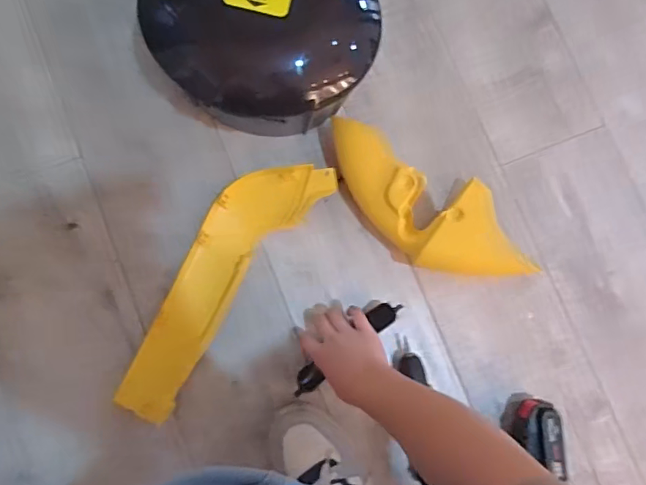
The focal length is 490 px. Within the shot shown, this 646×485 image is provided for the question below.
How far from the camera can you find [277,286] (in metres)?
0.71

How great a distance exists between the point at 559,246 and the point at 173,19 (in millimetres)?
654

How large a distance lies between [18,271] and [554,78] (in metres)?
0.88

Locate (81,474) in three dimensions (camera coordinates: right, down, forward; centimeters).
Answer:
(-32.2, 30.9, 65.5)

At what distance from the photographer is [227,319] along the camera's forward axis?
694 mm

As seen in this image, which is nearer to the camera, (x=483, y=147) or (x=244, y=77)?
(x=244, y=77)

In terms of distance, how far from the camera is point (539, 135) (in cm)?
79.3

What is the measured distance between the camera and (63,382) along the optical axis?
0.67m

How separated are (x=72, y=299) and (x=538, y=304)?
2.241 ft

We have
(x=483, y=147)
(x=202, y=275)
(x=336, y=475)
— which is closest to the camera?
(x=336, y=475)

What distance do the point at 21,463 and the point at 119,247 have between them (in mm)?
304

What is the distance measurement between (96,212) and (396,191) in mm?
432

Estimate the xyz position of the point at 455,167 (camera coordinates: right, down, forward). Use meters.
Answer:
(0.209, -0.118, 0.772)

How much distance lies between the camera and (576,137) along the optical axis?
2.627 ft

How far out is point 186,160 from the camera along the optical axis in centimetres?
73.3

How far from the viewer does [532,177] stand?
2.570 ft

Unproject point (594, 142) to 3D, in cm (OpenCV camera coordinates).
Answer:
(44.3, -16.3, 80.2)

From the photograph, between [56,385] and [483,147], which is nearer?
[56,385]

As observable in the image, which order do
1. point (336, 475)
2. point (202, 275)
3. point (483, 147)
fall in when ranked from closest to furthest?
point (336, 475)
point (202, 275)
point (483, 147)

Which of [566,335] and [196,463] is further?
[566,335]

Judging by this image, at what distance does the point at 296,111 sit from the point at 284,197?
12.4 centimetres

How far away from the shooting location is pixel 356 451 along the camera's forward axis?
2.181 feet

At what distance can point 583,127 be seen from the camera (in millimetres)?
805
